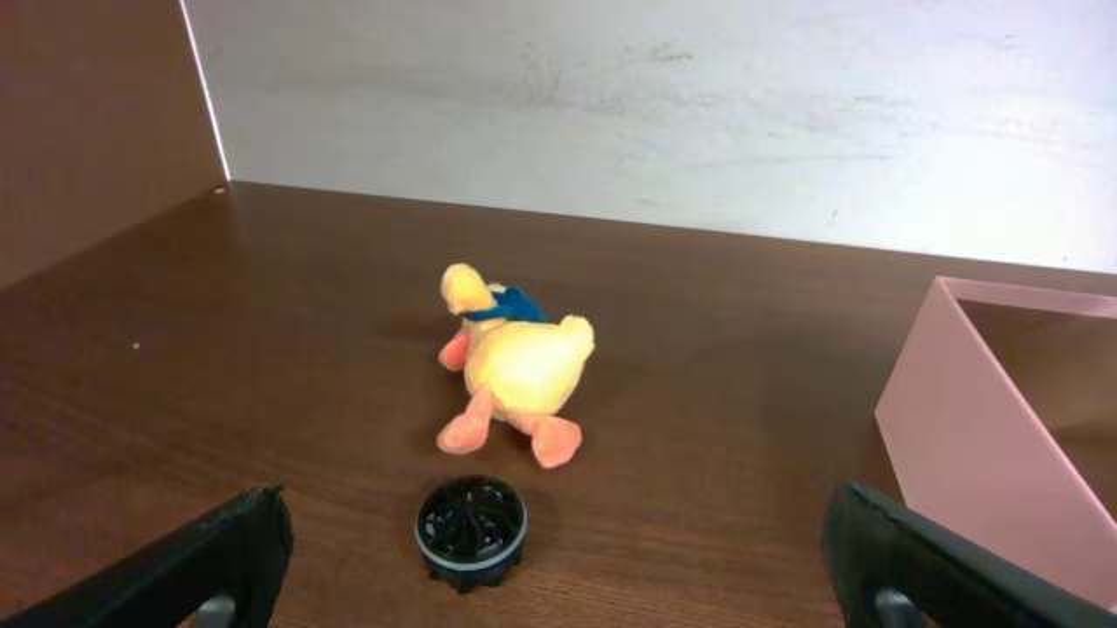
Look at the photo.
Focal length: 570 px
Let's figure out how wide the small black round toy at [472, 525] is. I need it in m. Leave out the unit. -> 0.049
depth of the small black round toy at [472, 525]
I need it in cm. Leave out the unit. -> 25.9
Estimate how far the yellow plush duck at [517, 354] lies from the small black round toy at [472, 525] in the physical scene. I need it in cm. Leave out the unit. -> 9.9
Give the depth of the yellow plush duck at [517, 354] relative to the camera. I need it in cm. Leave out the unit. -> 32.3
